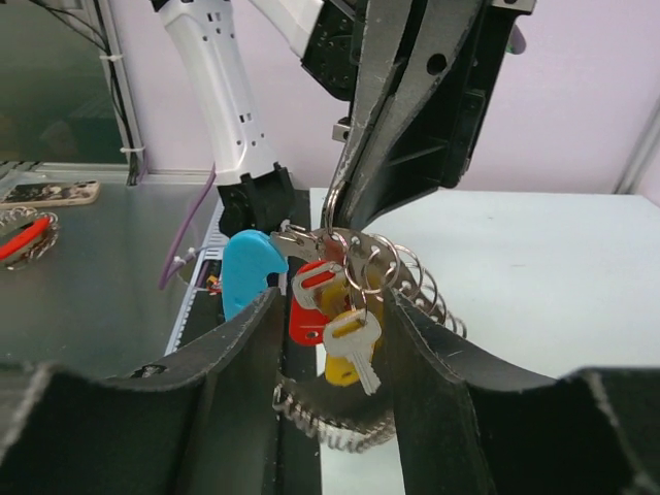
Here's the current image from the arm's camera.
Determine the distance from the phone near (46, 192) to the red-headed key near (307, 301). 72.4 cm.
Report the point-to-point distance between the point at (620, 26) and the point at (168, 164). 84.8 cm.
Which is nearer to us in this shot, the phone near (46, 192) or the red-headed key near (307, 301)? The red-headed key.
